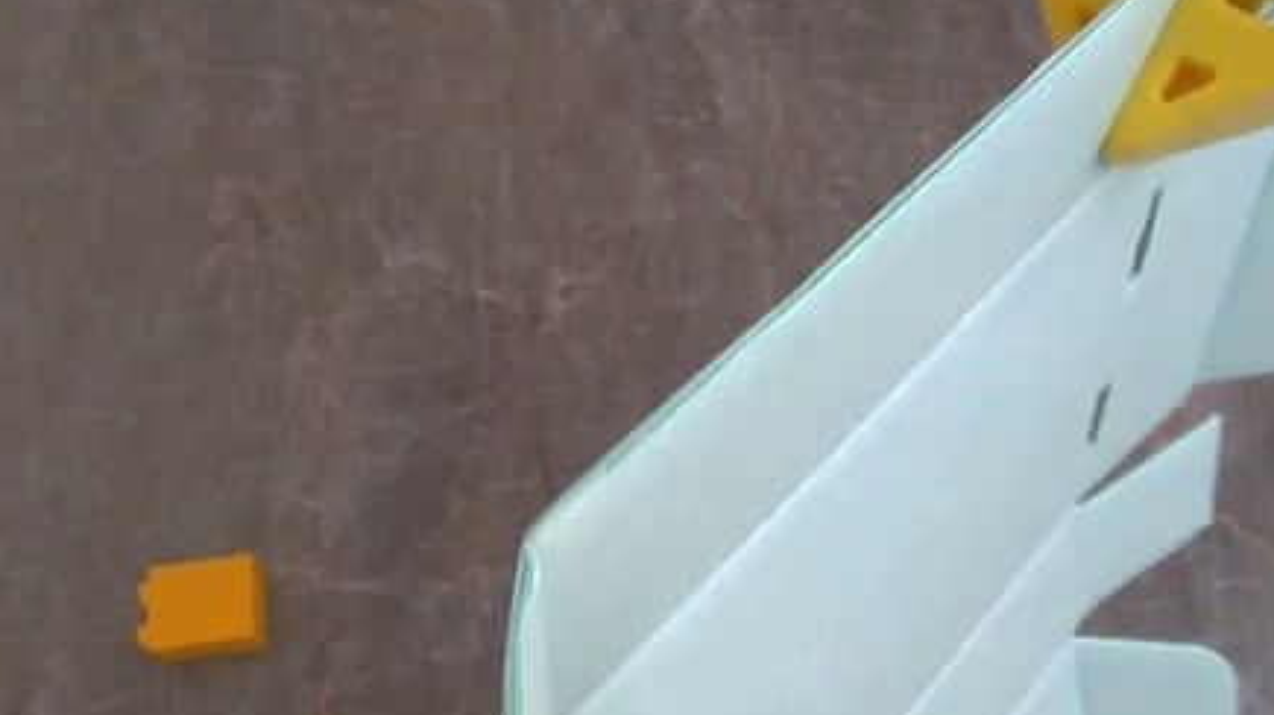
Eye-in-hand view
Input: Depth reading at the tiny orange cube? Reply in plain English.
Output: I'd say 415 millimeters.
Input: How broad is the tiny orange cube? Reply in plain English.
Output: roughly 46 millimeters
